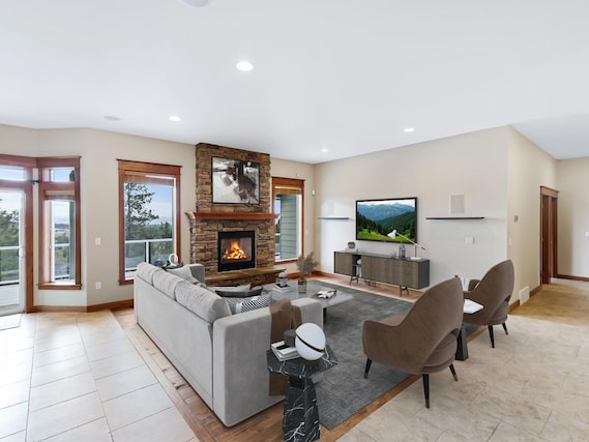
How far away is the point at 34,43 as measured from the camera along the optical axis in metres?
2.49

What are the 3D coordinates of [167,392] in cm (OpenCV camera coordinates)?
(-109, 147, 258)

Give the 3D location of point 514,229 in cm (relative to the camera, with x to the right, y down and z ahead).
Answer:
(353, 13, 476)

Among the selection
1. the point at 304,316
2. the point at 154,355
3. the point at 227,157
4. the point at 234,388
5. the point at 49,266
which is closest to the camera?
the point at 234,388

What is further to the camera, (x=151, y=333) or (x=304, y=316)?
(x=151, y=333)

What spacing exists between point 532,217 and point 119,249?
24.0 feet

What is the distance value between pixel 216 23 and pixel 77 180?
13.0ft

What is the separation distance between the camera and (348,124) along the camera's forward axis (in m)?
4.60

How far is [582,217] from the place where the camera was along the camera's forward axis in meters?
6.74

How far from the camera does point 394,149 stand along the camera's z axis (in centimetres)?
605

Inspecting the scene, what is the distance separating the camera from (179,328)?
9.09 feet

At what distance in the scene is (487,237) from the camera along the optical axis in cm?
472

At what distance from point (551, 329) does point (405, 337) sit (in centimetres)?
301

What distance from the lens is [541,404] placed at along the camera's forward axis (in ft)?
7.86

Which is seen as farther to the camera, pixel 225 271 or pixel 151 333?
pixel 225 271

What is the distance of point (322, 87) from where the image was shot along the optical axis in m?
3.30

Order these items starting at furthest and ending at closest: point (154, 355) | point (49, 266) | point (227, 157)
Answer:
point (227, 157) → point (49, 266) → point (154, 355)

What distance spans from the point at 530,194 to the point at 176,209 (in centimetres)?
646

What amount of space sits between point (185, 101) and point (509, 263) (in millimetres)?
4346

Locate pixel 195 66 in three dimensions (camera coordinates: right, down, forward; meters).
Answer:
(-0.94, -1.46, 2.85)

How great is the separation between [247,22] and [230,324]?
218cm

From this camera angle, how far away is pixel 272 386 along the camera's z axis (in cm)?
227

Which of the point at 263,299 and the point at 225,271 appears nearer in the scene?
the point at 263,299
